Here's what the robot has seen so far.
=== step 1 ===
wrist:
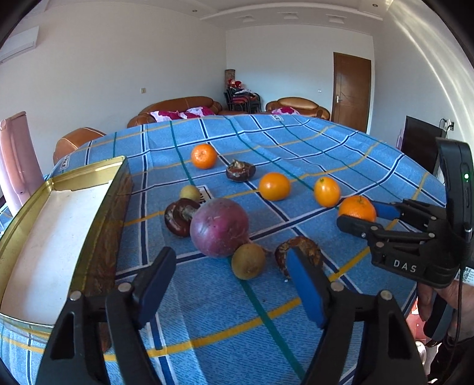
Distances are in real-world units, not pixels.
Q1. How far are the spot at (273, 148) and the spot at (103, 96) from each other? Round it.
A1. 262 centimeters.

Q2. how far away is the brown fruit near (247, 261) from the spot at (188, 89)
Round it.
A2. 374 centimeters.

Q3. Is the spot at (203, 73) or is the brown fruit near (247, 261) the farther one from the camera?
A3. The spot at (203, 73).

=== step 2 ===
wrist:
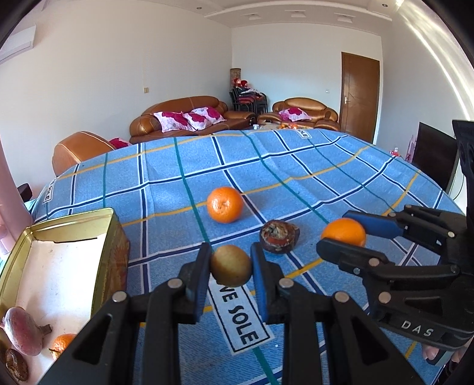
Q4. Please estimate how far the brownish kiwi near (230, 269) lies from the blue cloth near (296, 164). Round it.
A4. 31 centimeters.

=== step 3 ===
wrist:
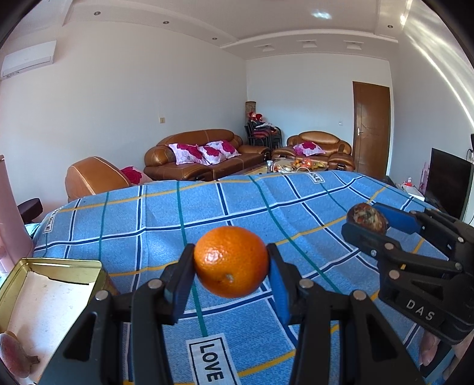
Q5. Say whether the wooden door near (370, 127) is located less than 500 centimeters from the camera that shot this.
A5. Yes.

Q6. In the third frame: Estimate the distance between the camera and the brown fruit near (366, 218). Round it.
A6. 12 centimeters.

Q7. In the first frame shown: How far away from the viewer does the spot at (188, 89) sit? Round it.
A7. 311 centimeters.

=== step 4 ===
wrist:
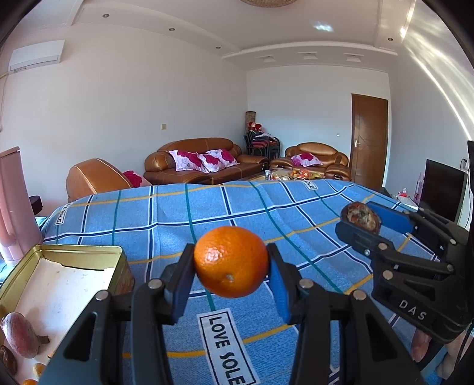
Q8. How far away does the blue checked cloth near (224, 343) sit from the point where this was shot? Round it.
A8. 13 centimeters.

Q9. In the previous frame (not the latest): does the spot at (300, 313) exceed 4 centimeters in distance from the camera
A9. Yes.

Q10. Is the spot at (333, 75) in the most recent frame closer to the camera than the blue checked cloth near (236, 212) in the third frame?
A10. No.

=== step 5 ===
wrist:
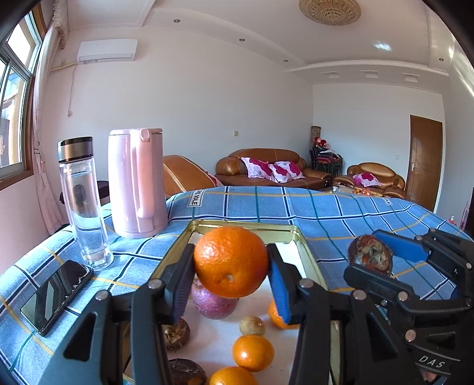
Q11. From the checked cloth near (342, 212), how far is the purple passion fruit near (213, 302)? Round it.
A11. 42 centimeters.

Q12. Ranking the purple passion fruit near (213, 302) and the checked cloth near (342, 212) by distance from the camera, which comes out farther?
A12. The checked cloth.

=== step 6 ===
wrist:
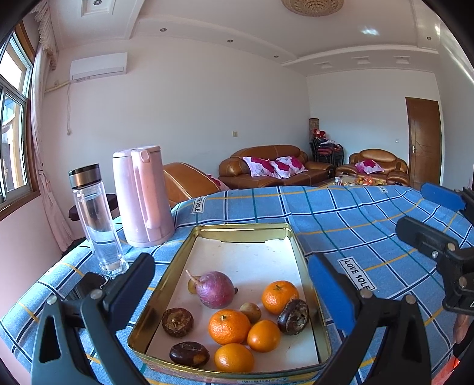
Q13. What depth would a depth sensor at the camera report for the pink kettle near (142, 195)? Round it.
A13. 35 centimeters.

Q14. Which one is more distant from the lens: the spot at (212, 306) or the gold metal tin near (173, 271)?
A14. The gold metal tin near (173, 271).

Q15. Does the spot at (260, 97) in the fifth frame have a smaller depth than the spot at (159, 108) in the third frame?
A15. No.

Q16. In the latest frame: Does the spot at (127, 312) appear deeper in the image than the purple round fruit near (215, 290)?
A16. No.

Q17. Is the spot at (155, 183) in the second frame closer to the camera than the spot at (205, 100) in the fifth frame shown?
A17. Yes.

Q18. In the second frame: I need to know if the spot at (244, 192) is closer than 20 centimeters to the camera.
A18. No.

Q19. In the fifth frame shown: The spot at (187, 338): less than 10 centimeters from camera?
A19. No.

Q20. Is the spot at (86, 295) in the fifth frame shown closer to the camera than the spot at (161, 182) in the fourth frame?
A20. Yes.

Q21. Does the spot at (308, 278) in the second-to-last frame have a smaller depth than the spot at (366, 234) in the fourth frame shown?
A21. Yes.

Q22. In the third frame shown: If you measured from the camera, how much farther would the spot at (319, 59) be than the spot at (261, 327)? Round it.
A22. 292 centimeters.

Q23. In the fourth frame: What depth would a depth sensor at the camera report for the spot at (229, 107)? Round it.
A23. 388 centimeters.

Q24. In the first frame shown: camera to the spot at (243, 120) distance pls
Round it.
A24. 49 centimeters.

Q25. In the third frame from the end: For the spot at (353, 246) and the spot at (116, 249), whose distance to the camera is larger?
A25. The spot at (116, 249).

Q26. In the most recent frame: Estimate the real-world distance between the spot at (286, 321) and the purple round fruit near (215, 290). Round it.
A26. 9 centimeters.

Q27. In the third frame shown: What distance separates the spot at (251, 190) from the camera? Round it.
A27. 36 centimeters.

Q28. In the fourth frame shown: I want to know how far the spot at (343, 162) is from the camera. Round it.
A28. 328 centimeters.

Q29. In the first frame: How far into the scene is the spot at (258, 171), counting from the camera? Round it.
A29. 31 centimeters.

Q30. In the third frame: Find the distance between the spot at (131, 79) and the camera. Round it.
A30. 194 centimeters.

